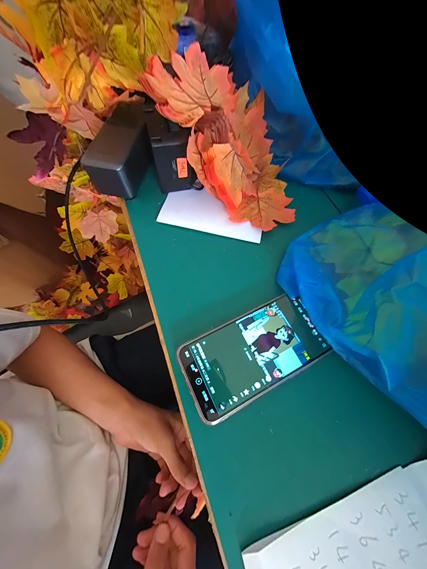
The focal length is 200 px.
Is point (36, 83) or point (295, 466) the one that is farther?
point (36, 83)

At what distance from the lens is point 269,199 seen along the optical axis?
29.5 cm

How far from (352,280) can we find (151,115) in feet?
1.033

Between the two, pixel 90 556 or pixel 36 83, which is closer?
pixel 90 556

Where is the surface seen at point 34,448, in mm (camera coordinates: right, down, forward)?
(-201, 185, 224)

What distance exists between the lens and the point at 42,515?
0.208m

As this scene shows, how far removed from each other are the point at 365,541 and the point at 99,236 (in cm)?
55.5

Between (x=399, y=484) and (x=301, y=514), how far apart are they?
0.299ft

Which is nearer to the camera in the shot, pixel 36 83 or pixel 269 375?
pixel 269 375

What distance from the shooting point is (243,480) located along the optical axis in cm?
17.5

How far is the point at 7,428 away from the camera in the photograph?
19.3cm

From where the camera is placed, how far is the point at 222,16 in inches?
14.29

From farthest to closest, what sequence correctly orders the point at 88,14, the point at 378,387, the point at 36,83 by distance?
the point at 36,83
the point at 88,14
the point at 378,387

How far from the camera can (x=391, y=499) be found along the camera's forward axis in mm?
171

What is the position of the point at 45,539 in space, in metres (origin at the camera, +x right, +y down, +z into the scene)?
(-0.169, 0.257, 0.201)

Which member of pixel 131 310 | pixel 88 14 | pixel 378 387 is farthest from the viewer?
pixel 131 310

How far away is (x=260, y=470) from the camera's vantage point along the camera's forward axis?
0.179m

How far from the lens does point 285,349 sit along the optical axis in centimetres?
20.9

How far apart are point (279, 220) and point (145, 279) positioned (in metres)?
0.195

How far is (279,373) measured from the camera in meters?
0.200

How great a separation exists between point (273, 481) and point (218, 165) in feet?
1.086

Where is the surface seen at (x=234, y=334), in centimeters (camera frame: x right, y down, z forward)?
(2.3, 5.3, 21.3)

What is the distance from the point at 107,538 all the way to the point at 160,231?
40.3cm
